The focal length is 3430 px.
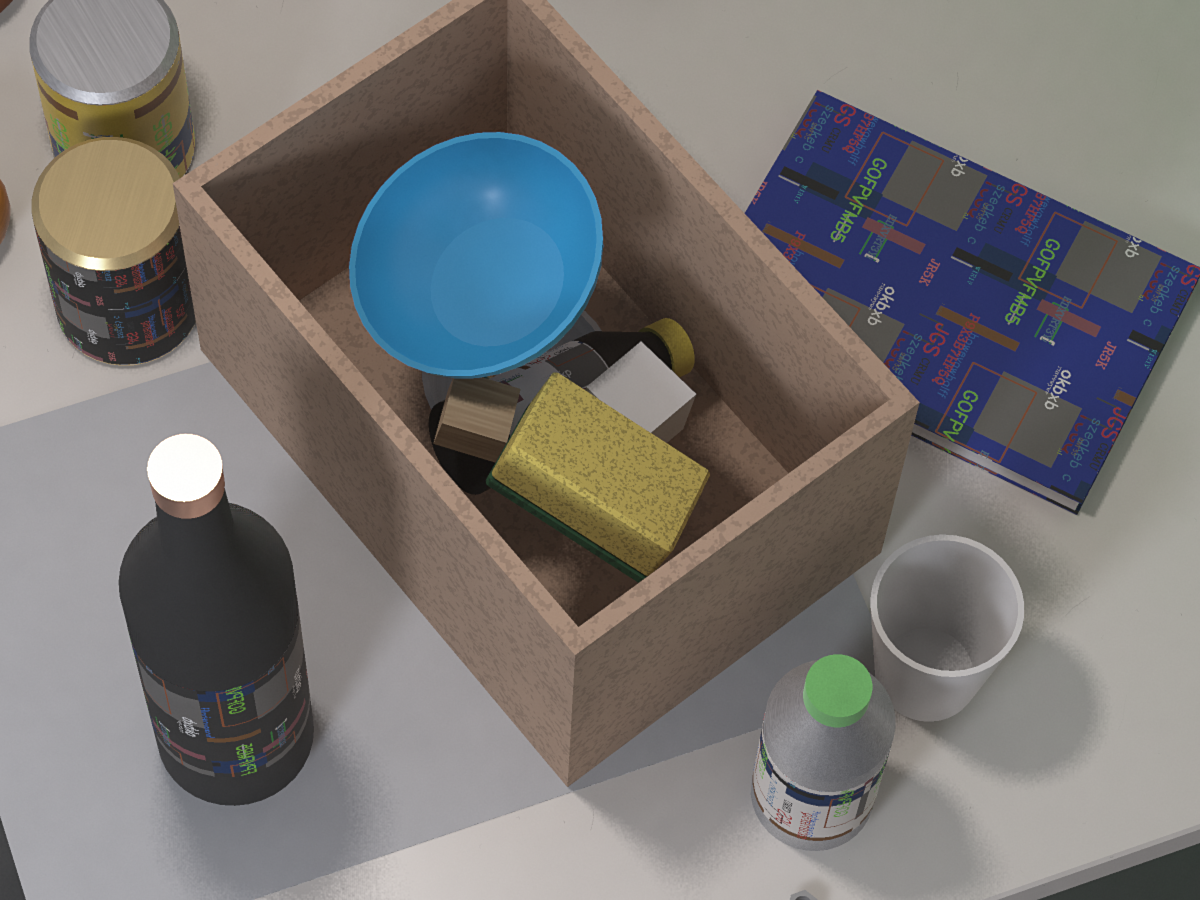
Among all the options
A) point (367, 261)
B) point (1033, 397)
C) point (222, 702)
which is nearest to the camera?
point (222, 702)

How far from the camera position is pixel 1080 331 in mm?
1748

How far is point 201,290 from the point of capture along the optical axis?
5.478ft

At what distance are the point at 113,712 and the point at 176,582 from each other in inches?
9.20

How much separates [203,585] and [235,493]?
0.887 ft

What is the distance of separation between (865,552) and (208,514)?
16.14 inches

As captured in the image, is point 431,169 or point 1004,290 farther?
point 1004,290

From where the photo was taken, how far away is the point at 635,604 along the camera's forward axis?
1.508m

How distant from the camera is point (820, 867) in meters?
1.638

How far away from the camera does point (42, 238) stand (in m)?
1.651

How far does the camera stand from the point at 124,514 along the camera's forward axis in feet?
5.596

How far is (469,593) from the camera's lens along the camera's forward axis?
5.204ft

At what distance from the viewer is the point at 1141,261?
5.797 ft

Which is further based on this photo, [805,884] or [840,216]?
[840,216]

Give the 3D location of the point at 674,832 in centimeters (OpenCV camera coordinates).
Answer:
(3.6, 18.3, 164.3)

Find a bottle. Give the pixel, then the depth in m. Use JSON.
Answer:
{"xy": [822, 753], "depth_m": 1.545}

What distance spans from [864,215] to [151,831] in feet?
1.589

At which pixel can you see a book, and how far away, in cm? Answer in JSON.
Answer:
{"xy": [975, 294], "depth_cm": 175.6}

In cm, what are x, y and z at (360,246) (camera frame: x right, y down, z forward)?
(-11.3, -9.6, 161.5)
